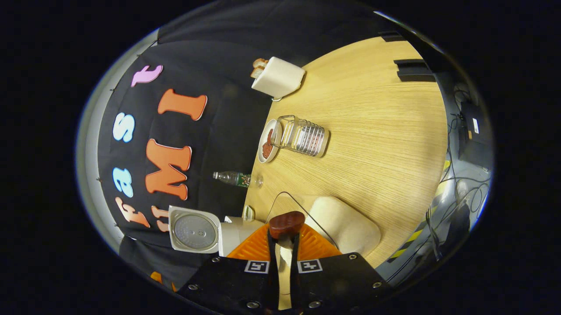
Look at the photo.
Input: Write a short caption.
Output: A gripper holds a reddish-brown object over a wooden table, beside a dark cloth with colorful letters.
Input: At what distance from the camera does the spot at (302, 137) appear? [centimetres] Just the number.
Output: 27.5
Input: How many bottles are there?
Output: One
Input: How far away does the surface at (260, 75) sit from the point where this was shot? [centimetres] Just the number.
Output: 37.4
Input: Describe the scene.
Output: A fisheye view shows a light wooden table with a wire rack, a plate, a white container and a pale rounded object on it. A gripper at the bottom holds something reddish-brown. Colorful letters are on dark cloth to the left, and cables lie on the floor to the right.
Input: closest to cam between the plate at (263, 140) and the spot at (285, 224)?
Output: spot at (285, 224)
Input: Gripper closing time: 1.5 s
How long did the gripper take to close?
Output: 1.5 s
